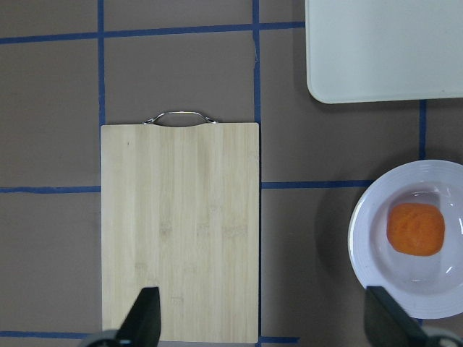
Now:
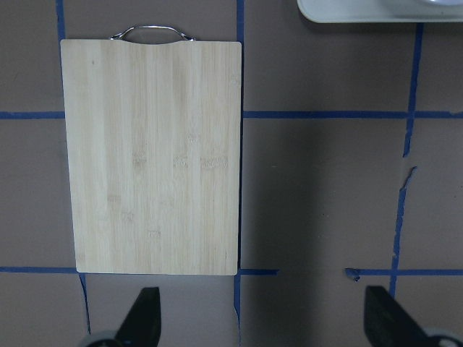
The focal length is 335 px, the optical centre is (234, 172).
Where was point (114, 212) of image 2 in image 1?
[141, 279]
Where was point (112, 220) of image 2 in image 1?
[139, 287]
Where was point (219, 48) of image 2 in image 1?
[238, 128]
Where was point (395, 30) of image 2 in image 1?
[399, 108]
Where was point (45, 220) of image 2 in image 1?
[77, 287]
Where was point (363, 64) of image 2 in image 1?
[371, 138]
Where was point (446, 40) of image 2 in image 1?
[449, 114]
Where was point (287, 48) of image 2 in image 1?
[300, 126]
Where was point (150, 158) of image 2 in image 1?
[176, 227]
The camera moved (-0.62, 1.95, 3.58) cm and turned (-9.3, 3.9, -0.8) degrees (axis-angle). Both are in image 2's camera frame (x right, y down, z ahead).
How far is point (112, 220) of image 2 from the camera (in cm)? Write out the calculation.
In image 1: (139, 287)
Lens distortion: small
Corrected for the turn = (139, 287) rotated by (9.3, -3.9, 0.8) degrees = (117, 229)
Disparity in y = 229 - 220 = 9 px, too small to triangulate
Depth by eye ≈ 49.0 cm
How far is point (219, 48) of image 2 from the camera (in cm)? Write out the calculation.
In image 1: (238, 128)
Lens distortion: small
Corrected for the turn = (238, 128) rotated by (9.3, -3.9, 0.8) degrees = (216, 71)
Disparity in y = 71 - 48 = 23 px
Pixels from centre = 71 - 172 = -101 px
Depth = (focal length × move down - pixels from centre × move ahead) / disparity = (335 × 1.95 - (-101) × 3.58) / 23 = (653.25 - (-361.58)) / 23 = 1014.83 / 23 = 44.1 cm
